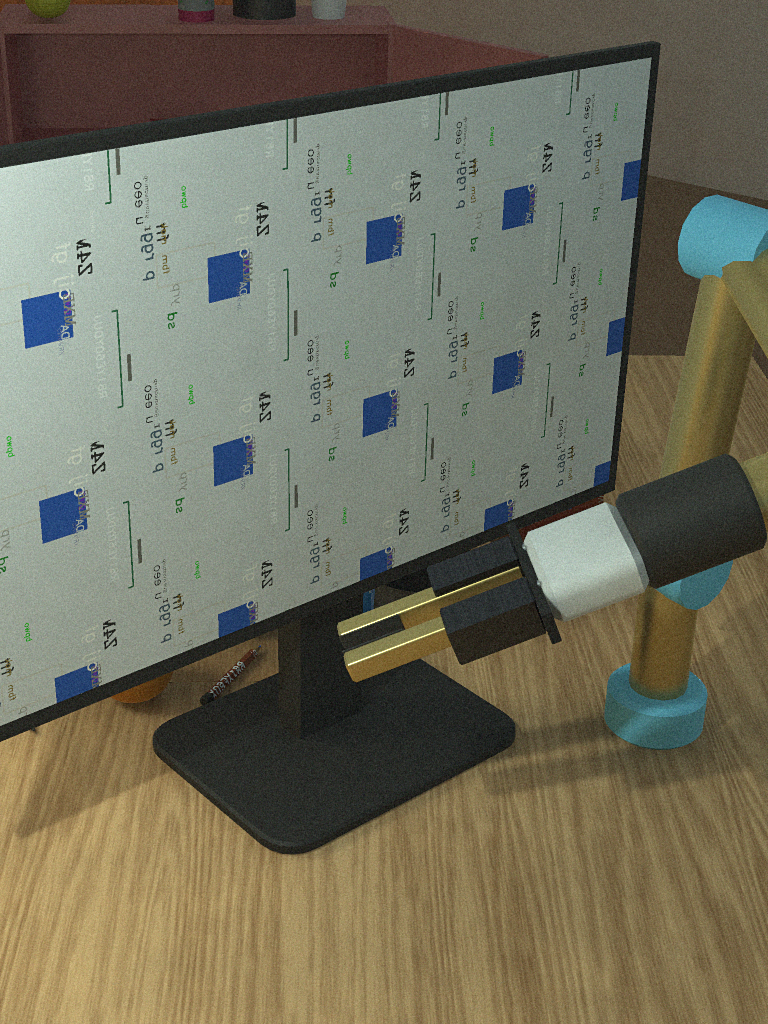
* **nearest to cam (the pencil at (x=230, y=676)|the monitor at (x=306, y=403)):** the monitor
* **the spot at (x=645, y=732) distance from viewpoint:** 109 cm
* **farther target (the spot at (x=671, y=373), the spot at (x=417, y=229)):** the spot at (x=671, y=373)
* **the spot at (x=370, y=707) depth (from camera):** 112 cm
